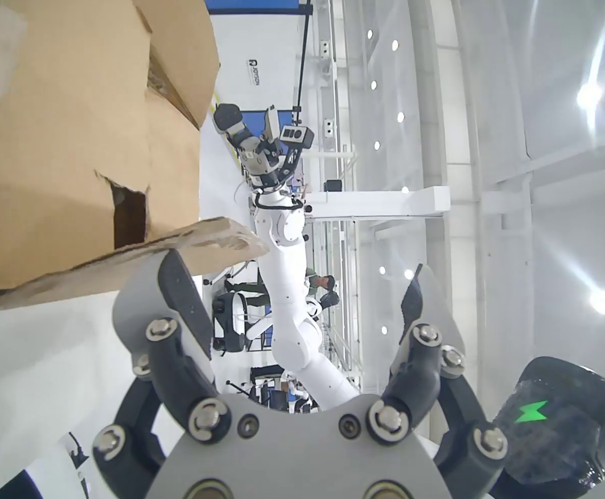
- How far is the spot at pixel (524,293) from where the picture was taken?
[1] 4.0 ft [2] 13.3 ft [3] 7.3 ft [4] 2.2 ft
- [2] 13.3 ft
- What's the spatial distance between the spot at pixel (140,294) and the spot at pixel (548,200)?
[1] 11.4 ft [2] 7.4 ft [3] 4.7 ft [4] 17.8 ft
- [4] 17.8 ft
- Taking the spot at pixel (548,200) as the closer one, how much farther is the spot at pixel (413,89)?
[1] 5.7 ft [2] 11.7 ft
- [1] 5.7 ft
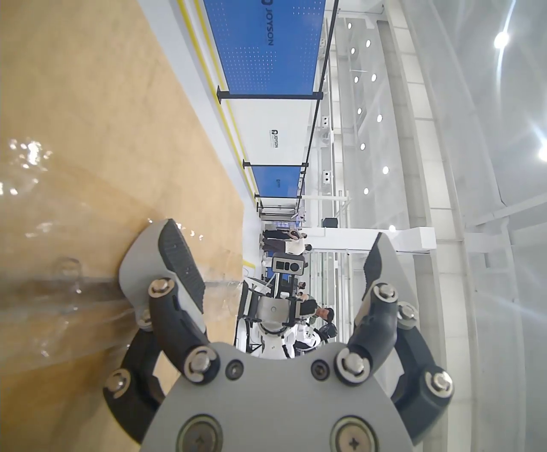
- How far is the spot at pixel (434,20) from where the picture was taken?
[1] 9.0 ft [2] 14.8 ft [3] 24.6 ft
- [2] 14.8 ft
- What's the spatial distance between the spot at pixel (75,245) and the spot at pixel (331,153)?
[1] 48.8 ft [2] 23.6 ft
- [2] 23.6 ft
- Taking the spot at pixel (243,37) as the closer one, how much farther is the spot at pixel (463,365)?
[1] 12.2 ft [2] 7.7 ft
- [2] 7.7 ft
